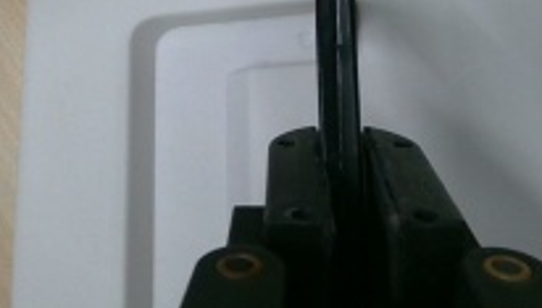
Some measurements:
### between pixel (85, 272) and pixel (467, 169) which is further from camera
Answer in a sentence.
I think pixel (85, 272).

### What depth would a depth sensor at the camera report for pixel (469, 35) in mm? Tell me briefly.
115 mm from the camera.

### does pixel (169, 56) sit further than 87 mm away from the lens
Yes.

